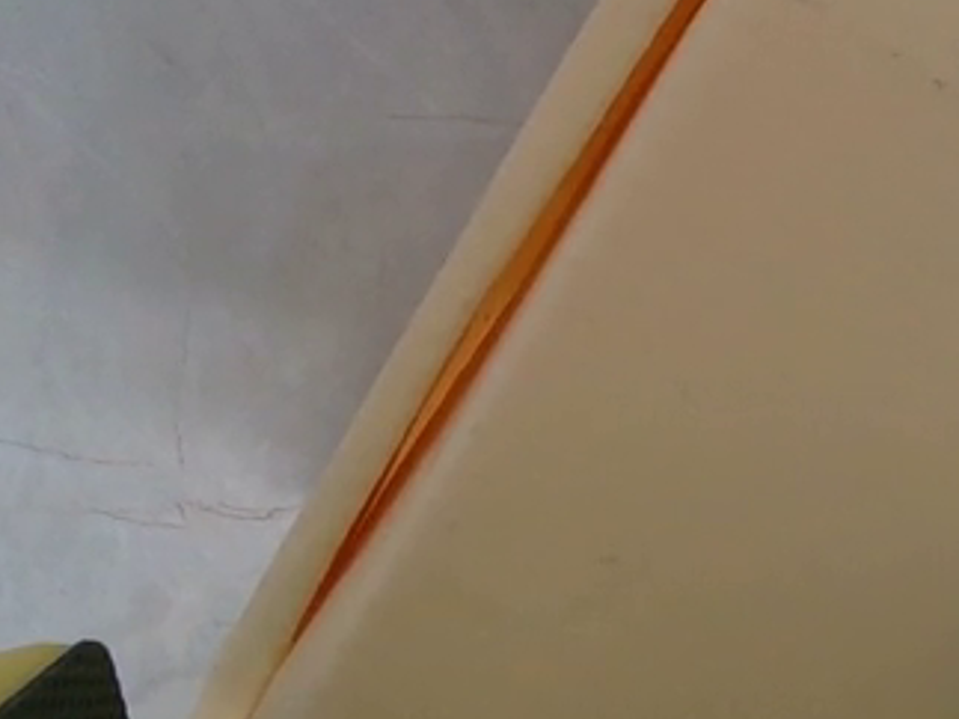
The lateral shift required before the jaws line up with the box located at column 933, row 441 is 2.7 cm to the right.
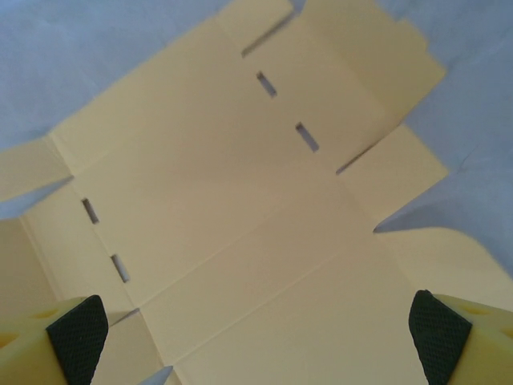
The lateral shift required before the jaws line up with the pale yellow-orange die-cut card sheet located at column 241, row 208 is 0.9 cm to the left.
